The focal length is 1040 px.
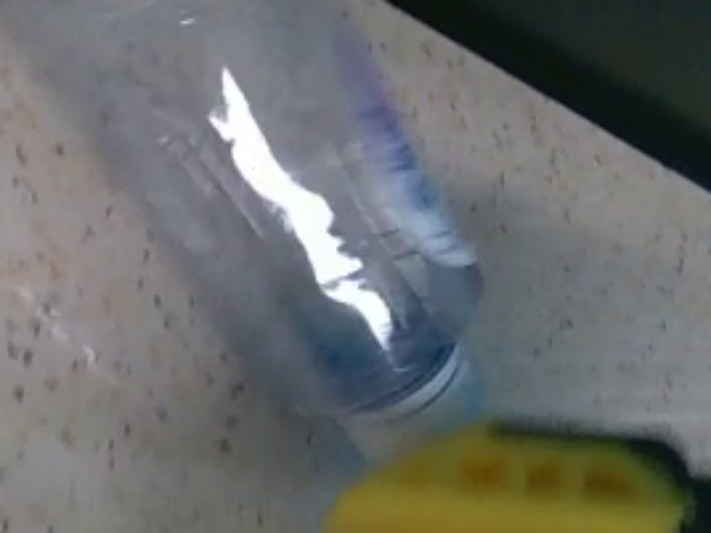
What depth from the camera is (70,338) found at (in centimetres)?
20.6

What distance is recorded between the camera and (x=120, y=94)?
0.735 ft

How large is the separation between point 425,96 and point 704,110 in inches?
5.09

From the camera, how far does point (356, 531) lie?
208 mm

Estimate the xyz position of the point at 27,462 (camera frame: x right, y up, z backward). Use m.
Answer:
(-0.064, -0.039, -0.195)

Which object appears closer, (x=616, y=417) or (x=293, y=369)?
(x=293, y=369)

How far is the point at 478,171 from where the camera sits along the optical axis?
1.040 ft

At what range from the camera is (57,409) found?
20.2 cm

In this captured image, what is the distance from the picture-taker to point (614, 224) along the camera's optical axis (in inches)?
14.49

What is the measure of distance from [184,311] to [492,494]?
0.248ft

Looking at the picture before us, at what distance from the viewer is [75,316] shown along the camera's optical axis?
0.208 metres

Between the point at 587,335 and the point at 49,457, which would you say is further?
the point at 587,335

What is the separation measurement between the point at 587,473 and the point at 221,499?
77mm

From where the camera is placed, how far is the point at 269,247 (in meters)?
0.233

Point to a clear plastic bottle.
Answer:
(221, 70)

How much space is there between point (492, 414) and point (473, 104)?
92 mm

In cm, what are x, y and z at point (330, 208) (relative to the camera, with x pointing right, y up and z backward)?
(-0.6, 1.3, -23.9)

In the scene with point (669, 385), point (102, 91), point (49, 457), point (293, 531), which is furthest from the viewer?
point (669, 385)
